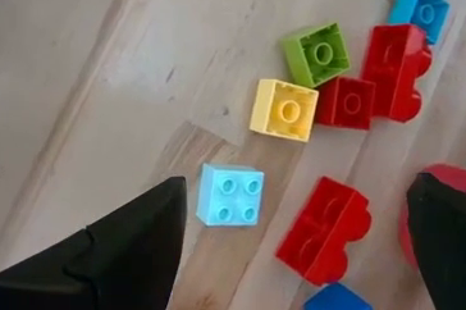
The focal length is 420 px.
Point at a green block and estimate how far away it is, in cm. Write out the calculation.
Pixel: (315, 51)
Edges: (288, 65), (345, 46)
Apparent size = √((345 - 288)² + (65 - 46)²) = 60 px
Real size ≈ 3.8 cm
Distance from the camera = focal length · real size / apparent size = 420 · 3.8 / 60 = 26.6 cm
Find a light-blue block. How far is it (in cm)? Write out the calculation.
Pixel: (231, 191)
Edges: (199, 194), (261, 197)
Apparent size = √((261 - 199)² + (197 - 194)²) = 62 px
Real size ≈ 3.5 cm
Distance from the camera = focal length · real size / apparent size = 420 · 3.5 / 62 = 23.7 cm
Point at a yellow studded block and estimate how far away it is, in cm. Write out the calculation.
Pixel: (284, 100)
Edges: (255, 103), (313, 116)
Apparent size = √((313 - 255)² + (116 - 103)²) = 59 px
Real size ≈ 3.5 cm
Distance from the camera = focal length · real size / apparent size = 420 · 3.5 / 59 = 24.9 cm
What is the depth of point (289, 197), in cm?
27.6
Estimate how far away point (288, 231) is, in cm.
27.7
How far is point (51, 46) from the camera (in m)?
0.203
